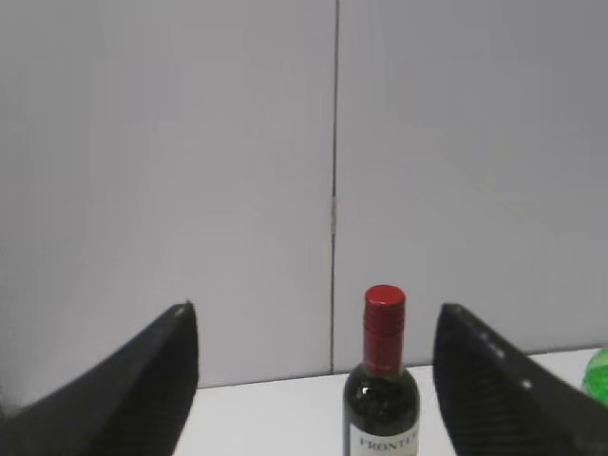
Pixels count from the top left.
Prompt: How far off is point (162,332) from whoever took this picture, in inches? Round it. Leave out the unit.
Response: 4

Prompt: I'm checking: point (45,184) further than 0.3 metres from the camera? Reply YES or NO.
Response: YES

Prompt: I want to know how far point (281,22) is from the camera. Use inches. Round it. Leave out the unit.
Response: 18

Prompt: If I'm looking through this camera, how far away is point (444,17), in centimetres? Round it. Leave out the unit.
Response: 47

